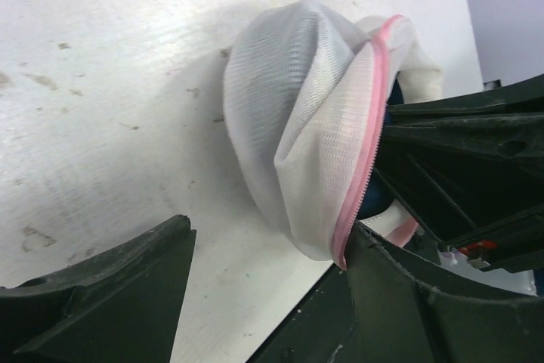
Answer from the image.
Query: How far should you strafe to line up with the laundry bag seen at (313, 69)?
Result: Right 19 mm.
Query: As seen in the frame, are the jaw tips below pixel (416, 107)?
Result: Yes.
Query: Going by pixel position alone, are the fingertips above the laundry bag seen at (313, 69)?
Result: No.
